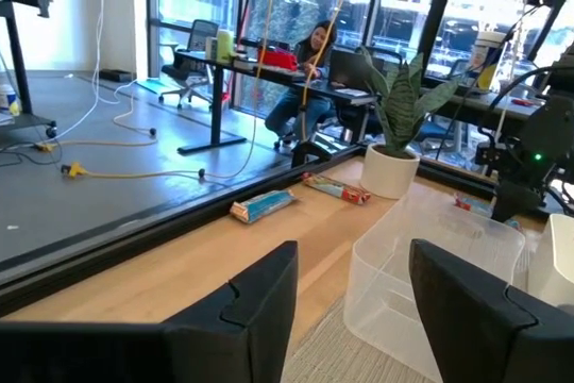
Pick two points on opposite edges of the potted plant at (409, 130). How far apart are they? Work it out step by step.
True size ≈ 21.3 cm
Endpoints: (409, 186), (410, 62)
Apparent size = √((410 − 409)² + (186 − 62)²) = 124 px
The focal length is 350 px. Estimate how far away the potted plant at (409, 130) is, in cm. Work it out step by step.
Distance from the camera = focal length × true size / apparent size = 350 × 21.3 / 124 = 60.1 cm
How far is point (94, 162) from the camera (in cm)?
251.6
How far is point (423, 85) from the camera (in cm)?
114.7
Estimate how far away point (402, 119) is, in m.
0.581
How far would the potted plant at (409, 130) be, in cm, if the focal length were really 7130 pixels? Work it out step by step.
Distance from the camera = focal length × true size / apparent size = 7130 × 21.3 / 124 = 1224.8 cm
